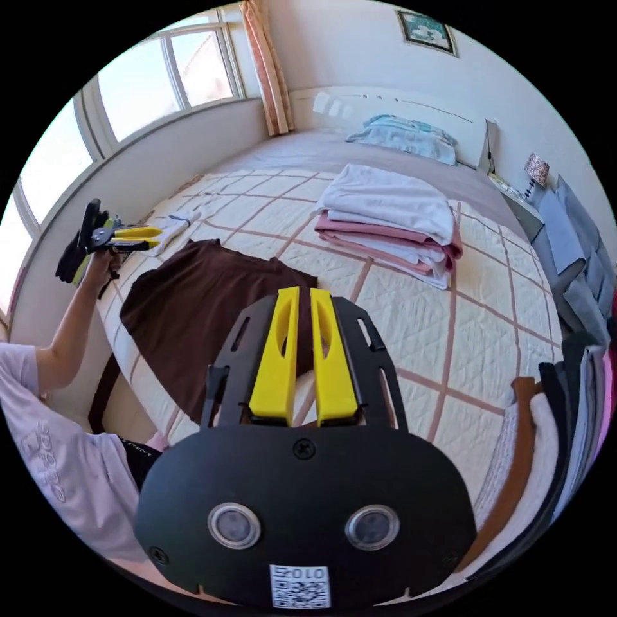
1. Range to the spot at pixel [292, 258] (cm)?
It's roughly 38.6 cm from the lens.
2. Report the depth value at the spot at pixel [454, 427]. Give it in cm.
It's about 18.8 cm away.
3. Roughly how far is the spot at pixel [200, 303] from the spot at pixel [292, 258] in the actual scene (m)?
Close to 0.223 m.
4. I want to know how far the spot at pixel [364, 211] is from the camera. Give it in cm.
28.2 cm, roughly.
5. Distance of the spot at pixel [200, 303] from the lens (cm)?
It's 34.3 cm away.
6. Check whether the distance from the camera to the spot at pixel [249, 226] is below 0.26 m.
No.
